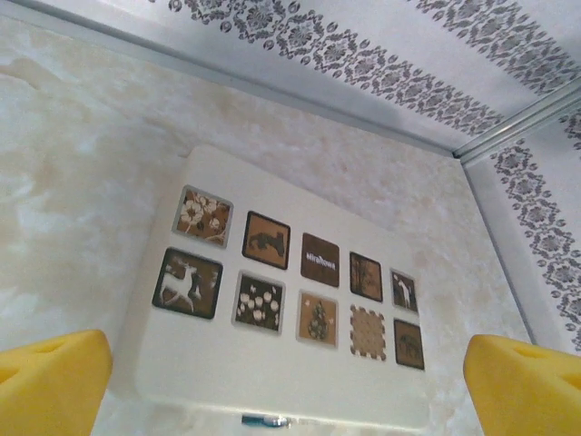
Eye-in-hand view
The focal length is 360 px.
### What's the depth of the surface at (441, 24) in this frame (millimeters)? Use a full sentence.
The z-distance from the camera to the surface at (441, 24) is 471 mm.

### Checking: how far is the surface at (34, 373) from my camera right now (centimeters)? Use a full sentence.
From the viewpoint of this photo, the surface at (34, 373) is 7 cm away.

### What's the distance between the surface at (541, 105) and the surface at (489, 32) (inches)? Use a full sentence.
The estimated distance from the surface at (489, 32) to the surface at (541, 105) is 11 in.

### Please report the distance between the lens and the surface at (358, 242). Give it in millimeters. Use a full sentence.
From where the picture was taken, the surface at (358, 242) is about 327 mm away.

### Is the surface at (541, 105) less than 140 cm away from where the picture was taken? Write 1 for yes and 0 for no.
1

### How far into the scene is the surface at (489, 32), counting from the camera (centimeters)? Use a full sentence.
The camera sees the surface at (489, 32) at a depth of 50 cm.

